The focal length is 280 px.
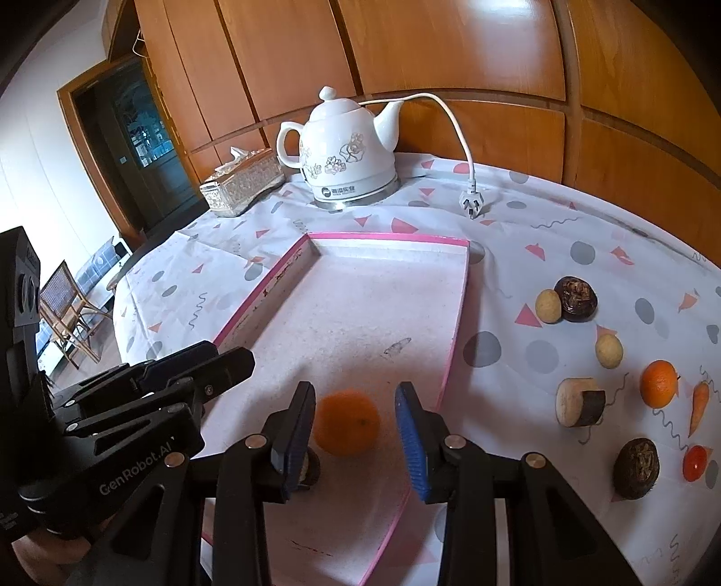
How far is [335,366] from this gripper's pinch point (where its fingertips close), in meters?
0.08

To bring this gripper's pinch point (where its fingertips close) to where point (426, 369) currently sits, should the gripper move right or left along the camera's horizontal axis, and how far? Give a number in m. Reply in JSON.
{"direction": "right", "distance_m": 0.050}

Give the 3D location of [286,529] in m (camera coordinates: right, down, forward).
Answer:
(-0.042, 0.134, 0.132)

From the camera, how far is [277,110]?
549mm

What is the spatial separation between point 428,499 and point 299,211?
1.467 ft

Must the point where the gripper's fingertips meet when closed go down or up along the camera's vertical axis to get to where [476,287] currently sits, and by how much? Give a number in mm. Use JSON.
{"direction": "up", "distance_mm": 60}

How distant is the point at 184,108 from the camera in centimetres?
75.0

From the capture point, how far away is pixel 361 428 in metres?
0.14

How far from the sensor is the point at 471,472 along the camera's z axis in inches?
2.44

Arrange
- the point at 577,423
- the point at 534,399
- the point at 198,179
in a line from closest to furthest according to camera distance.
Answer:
1. the point at 577,423
2. the point at 534,399
3. the point at 198,179

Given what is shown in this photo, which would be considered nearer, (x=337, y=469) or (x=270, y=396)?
(x=337, y=469)

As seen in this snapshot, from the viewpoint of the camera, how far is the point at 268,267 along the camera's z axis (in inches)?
13.06

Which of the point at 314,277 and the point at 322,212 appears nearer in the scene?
the point at 314,277

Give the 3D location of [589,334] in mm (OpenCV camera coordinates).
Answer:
(205, 17, 176)

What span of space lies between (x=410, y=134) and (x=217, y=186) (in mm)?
390

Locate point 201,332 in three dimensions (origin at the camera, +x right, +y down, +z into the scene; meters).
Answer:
(-0.174, 0.020, 0.283)

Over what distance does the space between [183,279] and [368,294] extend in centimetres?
33.0

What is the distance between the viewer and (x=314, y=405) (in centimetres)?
11.4

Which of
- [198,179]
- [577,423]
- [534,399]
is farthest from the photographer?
[198,179]

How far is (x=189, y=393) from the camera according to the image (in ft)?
0.32

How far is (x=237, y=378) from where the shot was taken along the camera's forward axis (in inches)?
5.42

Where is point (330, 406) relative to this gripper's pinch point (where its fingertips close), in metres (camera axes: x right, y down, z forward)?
(-0.014, 0.013, 0.016)

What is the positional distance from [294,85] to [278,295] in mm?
536

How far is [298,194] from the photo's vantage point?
495mm

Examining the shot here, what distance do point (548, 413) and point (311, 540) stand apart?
0.17m

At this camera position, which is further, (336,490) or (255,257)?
(255,257)

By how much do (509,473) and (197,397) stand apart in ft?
0.40
